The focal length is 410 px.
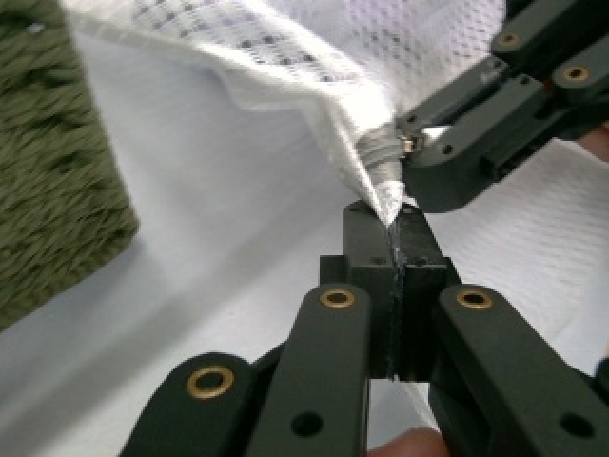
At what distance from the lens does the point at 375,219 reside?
9.3 cm

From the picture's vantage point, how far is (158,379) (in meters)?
0.127

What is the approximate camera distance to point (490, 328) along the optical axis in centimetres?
6.2

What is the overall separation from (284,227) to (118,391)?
76 millimetres

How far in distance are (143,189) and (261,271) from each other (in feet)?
0.182

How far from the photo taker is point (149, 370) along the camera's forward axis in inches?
5.02

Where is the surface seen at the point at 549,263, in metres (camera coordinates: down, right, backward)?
(0.015, 0.107, -0.172)

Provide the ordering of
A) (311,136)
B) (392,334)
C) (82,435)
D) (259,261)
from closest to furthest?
(392,334) < (82,435) < (259,261) < (311,136)

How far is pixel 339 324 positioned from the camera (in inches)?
2.56

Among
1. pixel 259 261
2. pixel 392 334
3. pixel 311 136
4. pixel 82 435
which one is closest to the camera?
pixel 392 334

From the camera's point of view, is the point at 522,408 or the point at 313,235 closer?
the point at 522,408

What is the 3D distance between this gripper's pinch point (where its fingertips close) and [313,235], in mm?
54

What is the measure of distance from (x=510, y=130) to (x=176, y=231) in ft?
0.377

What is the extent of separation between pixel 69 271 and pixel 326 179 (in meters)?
0.099

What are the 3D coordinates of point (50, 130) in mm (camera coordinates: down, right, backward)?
(-23, -58, -100)

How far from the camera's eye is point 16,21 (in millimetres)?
78

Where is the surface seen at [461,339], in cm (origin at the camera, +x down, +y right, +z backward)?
(1.7, 2.4, -6.0)

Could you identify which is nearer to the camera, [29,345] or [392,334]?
[392,334]

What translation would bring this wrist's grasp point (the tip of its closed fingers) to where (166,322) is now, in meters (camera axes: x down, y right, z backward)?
(0.028, -0.063, -0.026)

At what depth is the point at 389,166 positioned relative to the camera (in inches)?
3.69

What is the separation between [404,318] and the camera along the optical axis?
3.06 inches

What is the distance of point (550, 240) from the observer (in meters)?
0.179

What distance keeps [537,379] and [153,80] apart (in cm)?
19.4

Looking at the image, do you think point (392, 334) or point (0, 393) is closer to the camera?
point (392, 334)

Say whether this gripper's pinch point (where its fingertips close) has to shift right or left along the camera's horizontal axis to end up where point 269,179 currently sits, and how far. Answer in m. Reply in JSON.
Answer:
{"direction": "left", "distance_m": 0.033}

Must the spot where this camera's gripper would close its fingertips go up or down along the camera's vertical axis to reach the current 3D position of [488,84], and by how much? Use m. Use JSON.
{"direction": "up", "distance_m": 0.038}
